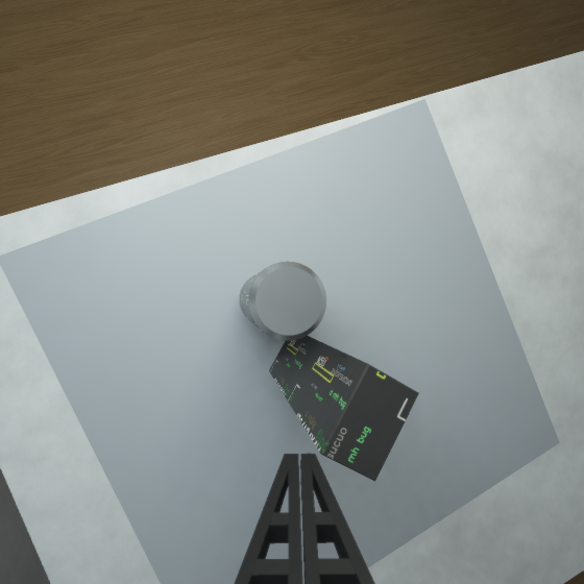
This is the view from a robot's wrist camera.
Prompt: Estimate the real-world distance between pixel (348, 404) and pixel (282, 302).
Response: 3 in

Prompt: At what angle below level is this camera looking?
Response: 78 deg

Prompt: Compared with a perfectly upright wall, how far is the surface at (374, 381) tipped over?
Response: 90 deg

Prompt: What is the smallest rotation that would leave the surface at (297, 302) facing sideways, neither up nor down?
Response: 90 deg

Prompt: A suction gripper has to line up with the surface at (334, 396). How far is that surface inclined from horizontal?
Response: 90 deg

